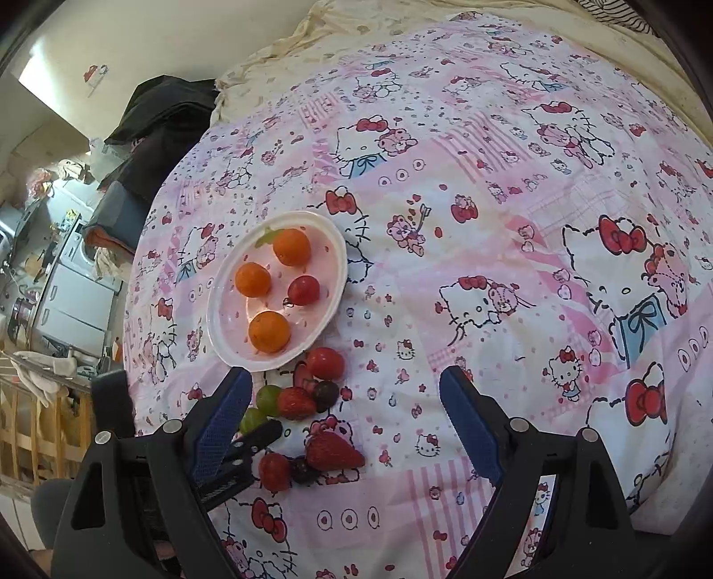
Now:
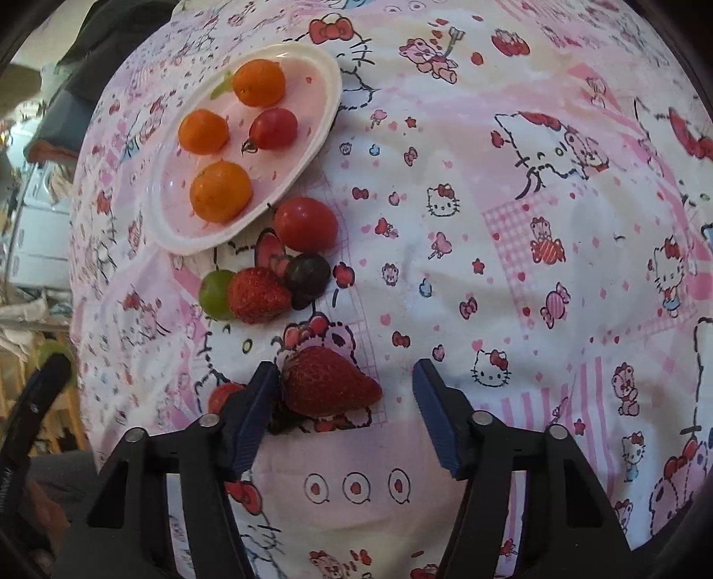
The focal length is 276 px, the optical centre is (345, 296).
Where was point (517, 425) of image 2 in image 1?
[445, 480]
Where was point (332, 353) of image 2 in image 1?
[338, 437]
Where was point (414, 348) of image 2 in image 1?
[384, 435]
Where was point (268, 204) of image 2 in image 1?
[303, 350]
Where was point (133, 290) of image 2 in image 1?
[197, 386]
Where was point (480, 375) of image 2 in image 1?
[421, 449]
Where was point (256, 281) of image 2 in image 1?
[295, 396]
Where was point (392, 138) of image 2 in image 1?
[377, 307]
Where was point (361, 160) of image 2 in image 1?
[359, 321]
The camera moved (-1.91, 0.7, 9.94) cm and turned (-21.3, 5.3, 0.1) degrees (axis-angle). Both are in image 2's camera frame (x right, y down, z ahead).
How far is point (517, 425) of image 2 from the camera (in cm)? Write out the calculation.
Same point in image 1: (445, 480)
Lens distortion: too large to triangulate
Depth ≈ 8.9 cm
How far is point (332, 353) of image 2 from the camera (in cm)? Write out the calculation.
Same point in image 1: (338, 437)
Lens distortion: too large to triangulate
Depth ≈ 11.7 cm
